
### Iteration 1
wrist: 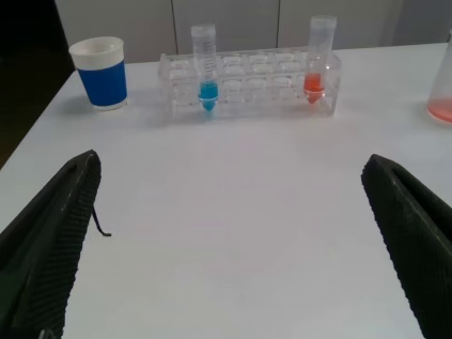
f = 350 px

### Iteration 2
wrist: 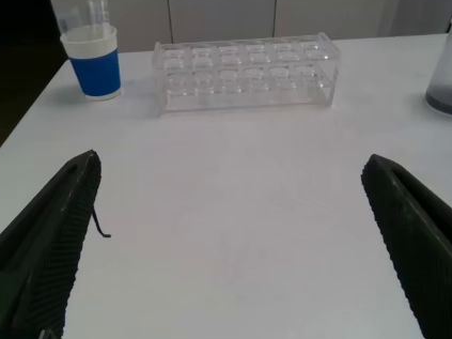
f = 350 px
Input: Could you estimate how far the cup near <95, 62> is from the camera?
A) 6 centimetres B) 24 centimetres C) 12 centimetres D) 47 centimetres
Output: D)
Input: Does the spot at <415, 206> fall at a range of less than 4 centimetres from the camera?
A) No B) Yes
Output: A)
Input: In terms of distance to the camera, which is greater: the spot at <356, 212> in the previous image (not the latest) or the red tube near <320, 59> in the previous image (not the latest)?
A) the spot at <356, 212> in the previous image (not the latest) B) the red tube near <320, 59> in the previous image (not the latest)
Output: B)
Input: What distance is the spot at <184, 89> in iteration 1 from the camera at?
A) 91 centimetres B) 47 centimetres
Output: B)
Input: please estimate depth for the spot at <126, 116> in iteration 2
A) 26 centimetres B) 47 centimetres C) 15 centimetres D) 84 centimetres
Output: B)
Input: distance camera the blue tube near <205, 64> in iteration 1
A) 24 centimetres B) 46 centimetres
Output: B)
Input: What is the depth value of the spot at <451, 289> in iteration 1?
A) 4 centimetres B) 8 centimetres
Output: B)
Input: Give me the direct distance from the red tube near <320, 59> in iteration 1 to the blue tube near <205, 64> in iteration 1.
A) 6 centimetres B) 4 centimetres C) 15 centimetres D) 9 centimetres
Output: C)
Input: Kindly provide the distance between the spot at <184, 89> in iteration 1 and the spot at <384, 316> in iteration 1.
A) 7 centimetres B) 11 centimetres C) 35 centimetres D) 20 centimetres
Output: C)
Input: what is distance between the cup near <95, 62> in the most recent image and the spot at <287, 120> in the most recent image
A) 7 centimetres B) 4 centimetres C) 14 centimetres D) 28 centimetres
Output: D)
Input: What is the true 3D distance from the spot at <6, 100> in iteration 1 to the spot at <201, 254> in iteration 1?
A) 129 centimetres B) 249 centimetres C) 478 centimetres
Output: B)
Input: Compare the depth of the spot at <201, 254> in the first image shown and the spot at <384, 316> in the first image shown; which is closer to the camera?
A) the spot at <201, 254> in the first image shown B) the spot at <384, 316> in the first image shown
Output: B)
